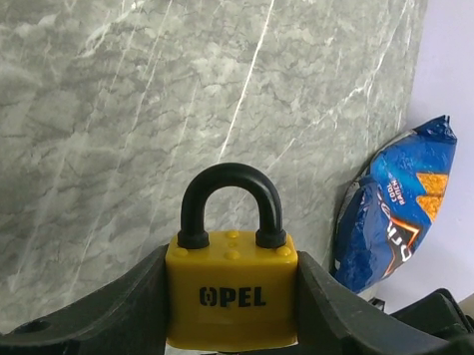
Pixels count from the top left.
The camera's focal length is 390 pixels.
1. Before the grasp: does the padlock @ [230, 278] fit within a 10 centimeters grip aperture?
yes
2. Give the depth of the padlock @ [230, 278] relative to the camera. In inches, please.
It's roughly 4.9 inches from the lens.
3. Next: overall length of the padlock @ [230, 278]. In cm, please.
My estimate is 6.2 centimeters.
